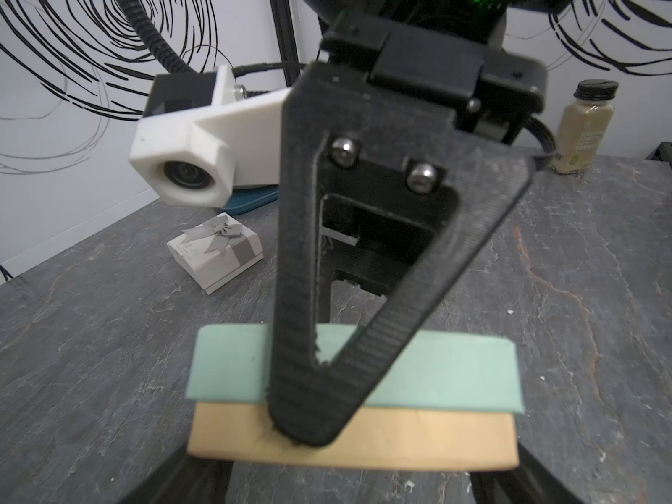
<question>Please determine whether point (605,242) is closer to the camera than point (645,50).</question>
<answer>Yep.</answer>
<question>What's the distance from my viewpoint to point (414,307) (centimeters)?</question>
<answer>6.4</answer>
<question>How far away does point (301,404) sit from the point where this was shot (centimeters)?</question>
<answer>6.2</answer>
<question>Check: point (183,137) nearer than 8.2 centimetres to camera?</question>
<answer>Nope.</answer>
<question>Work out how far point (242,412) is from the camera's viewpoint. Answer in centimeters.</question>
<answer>6.8</answer>
